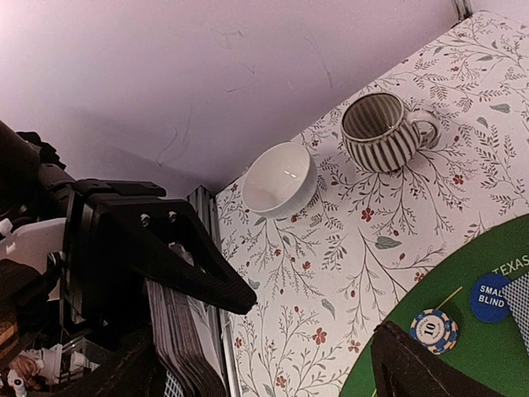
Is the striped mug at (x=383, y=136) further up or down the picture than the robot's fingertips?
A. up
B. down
A.
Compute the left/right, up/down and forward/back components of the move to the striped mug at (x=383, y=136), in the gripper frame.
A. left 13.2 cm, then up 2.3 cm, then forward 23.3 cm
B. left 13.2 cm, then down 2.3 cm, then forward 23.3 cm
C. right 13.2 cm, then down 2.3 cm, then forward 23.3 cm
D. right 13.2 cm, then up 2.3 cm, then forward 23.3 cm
D.
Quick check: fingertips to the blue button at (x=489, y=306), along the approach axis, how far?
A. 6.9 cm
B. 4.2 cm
A.
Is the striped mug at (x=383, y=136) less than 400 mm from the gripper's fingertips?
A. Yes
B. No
A.
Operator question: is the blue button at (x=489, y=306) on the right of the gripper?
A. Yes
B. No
A.
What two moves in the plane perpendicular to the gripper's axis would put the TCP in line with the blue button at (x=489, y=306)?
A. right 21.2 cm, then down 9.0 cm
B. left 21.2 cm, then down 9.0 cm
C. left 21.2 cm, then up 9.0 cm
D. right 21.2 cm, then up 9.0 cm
A.
